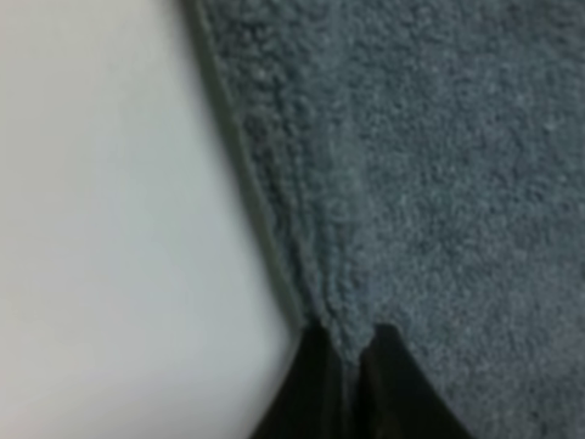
### how far away is the spot at (x=237, y=213) from the camera in this shot
(in mm)
128 mm.

### Quick one: depth of the towel seen at (x=488, y=146) in mm?
127 mm.

### Measure the towel seen at (x=488, y=146) to the spot at (x=174, y=358), straight line. (in mm)
66 mm.

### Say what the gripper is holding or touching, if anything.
It seems to be at the edge of the cloth.

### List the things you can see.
I can see a blue-grey fuzzy cloth, a plain whitish surface and the dark tips of the gripper.

### how far away is the spot at (x=521, y=170) from the camera in this shot
(in mm)
129 mm.

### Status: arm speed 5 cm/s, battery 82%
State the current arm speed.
5 cm/s

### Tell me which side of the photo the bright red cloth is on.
The cloth is blue-grey, not red; it's on the right.

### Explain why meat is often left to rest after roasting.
Resting lets the juices settle back through the meat, so fewer run out when it's carved.

